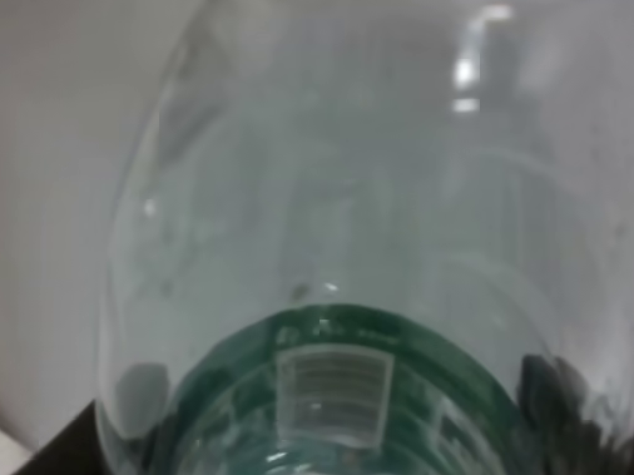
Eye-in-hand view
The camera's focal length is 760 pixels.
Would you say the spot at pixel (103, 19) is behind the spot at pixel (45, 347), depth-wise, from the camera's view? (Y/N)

N

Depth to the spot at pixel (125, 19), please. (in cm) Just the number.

26.9

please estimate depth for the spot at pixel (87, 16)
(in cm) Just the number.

26.6

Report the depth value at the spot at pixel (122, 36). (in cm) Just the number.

27.1

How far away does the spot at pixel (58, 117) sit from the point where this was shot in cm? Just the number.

27.6

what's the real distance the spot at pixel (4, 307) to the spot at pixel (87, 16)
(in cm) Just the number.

12.0

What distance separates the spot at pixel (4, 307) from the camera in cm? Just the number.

30.6

